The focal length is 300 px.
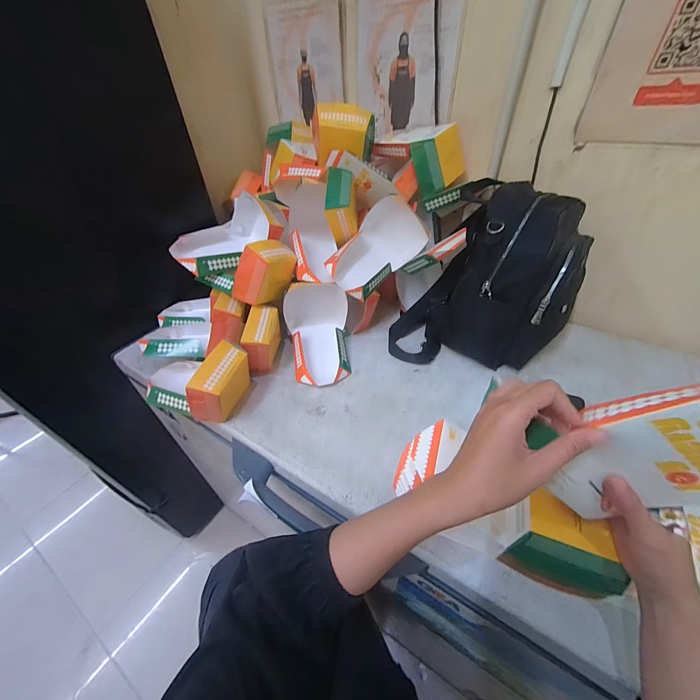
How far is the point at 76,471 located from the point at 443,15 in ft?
7.313

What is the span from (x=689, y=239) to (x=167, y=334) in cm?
100.3

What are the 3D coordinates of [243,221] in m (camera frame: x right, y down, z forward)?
(-0.228, -0.273, 0.639)

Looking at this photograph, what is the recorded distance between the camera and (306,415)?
0.518 m

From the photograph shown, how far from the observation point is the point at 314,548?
280 millimetres

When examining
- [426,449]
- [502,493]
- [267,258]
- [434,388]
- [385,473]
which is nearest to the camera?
[502,493]

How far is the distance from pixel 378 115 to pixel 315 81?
170 millimetres

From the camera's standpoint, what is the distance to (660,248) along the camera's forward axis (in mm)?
556

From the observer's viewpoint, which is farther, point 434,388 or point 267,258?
point 434,388

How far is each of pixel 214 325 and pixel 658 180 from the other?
800mm

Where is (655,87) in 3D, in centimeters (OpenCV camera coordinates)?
(45.9, -39.5, 45.2)

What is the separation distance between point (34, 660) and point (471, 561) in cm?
136.1

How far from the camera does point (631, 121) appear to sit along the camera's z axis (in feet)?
1.596

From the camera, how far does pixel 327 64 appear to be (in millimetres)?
653

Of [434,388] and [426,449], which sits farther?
[434,388]

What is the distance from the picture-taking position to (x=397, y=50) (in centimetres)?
58.5

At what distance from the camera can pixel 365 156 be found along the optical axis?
1.964 feet

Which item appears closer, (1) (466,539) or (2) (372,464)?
(1) (466,539)

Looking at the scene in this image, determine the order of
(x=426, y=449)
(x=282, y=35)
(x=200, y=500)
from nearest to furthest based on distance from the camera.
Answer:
(x=426, y=449) < (x=282, y=35) < (x=200, y=500)

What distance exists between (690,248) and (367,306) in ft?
1.915

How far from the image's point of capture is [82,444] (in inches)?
26.63

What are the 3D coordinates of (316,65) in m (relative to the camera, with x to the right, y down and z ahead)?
(-0.073, -0.628, 0.664)

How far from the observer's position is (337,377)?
0.565 metres
